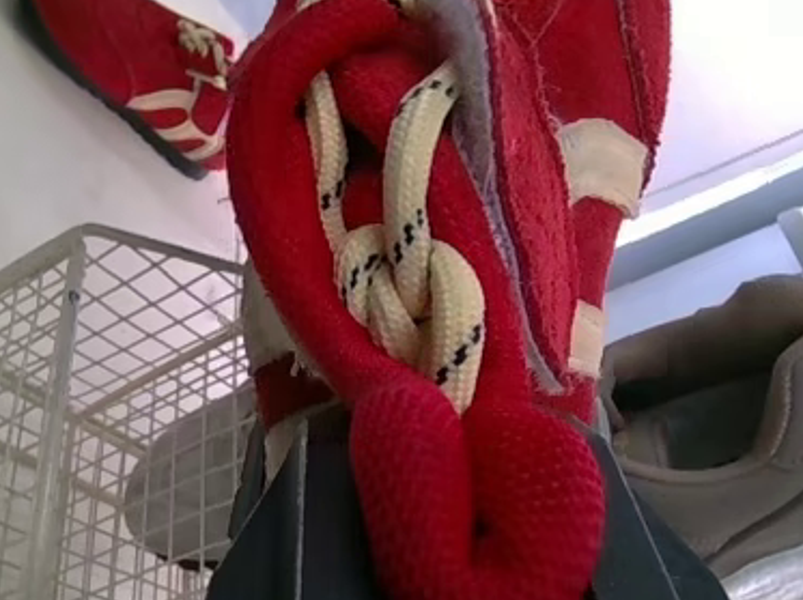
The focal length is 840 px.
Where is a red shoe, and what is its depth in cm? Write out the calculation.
Position in the image: (143, 56)
Endpoints: (95, 95), (170, 9)
Apparent size = sqrt((170 - 95)^2 + (95 - 9)^2) = 114 px
Actual size: about 6.6 cm
Depth = focal length * actual size / apparent size = 840 * 6.6 / 114 = 48.6 cm
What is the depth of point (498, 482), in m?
0.062
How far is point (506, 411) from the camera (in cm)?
6.7
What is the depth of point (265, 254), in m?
0.076
